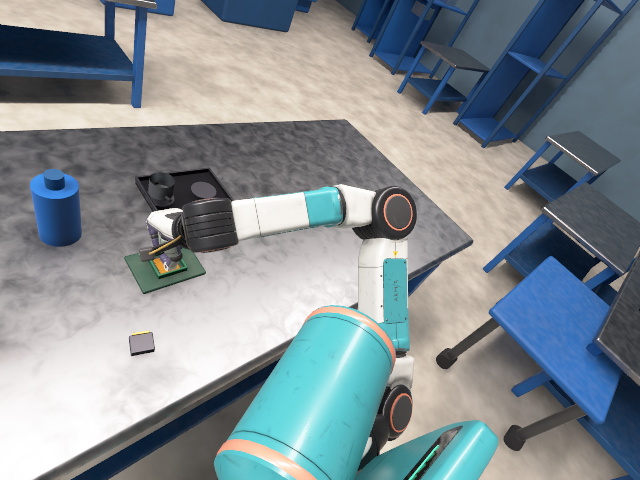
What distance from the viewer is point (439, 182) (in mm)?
4240

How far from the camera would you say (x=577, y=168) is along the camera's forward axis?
6.26 meters

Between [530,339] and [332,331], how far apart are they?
191.4cm

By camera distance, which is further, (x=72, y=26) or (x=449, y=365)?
(x=72, y=26)

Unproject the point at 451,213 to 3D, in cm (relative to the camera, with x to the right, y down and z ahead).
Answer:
(137.7, -27.8, 384.3)

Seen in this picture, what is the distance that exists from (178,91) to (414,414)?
3276mm

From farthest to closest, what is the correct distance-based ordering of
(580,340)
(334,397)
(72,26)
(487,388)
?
(72,26), (487,388), (580,340), (334,397)

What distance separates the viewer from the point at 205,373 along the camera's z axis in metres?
0.93

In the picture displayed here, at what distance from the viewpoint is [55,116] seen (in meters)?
2.56

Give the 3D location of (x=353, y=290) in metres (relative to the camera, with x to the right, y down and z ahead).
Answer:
(0.122, 0.183, 1.331)

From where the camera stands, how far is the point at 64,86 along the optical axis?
110.97 inches

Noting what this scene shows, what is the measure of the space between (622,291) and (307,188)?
234.1cm

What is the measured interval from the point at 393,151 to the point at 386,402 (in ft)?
13.17

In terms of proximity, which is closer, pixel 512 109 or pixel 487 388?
pixel 487 388

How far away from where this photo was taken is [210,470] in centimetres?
152.0

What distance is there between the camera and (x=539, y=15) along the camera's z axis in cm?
492.8

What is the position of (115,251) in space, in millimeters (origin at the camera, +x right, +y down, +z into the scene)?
(-595, 33, 1067)

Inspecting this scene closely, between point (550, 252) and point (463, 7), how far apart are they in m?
5.68

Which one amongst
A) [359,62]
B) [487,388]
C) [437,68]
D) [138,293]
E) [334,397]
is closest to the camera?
[334,397]

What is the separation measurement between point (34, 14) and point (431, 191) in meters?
4.16

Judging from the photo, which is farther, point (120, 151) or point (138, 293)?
point (120, 151)

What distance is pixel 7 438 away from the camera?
70.7 cm

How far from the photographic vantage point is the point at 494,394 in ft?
7.85
